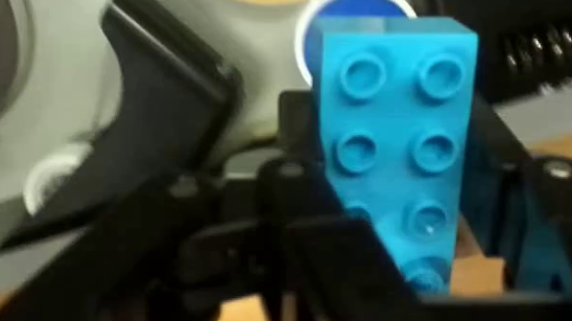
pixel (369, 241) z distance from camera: 100 millimeters.
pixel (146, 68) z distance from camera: 296 millimeters.
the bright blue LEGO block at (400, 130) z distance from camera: 153 millimeters.
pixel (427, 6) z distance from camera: 298 millimeters.
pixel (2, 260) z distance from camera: 295 millimeters.
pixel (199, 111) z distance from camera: 300 millimeters.
